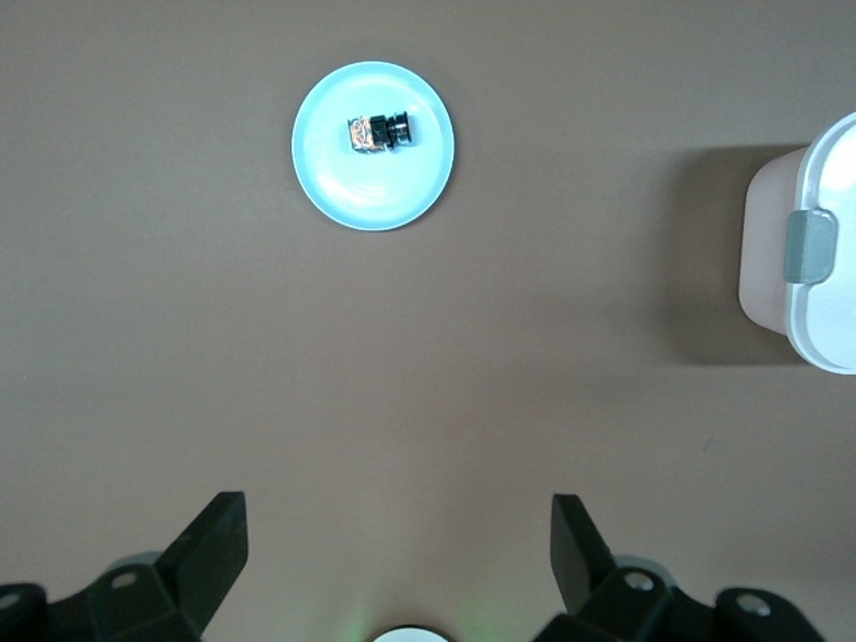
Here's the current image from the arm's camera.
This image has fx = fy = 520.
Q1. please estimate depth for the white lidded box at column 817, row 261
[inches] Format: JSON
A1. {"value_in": 18}

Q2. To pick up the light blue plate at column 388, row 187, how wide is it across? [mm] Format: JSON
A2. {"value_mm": 186}

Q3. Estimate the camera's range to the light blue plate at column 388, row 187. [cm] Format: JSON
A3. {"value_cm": 60}

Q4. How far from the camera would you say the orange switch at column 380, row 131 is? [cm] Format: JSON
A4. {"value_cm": 58}

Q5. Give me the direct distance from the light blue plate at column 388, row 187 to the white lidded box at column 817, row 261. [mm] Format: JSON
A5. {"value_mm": 433}

